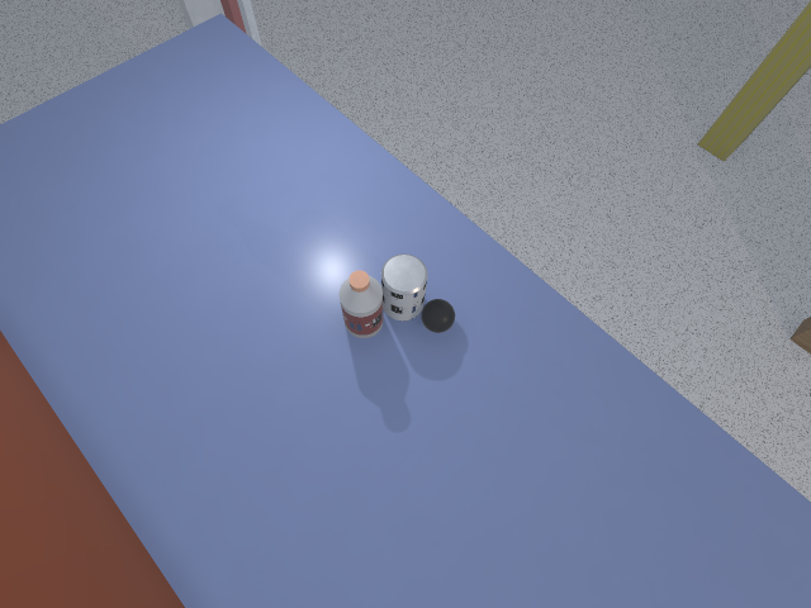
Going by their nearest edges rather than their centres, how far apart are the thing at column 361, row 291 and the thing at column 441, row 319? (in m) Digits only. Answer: 0.065
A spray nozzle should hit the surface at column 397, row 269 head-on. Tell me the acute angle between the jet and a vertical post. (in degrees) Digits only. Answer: 0
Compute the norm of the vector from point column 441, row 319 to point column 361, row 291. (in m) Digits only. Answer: 0.153
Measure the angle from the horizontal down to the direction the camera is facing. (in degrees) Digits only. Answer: 64
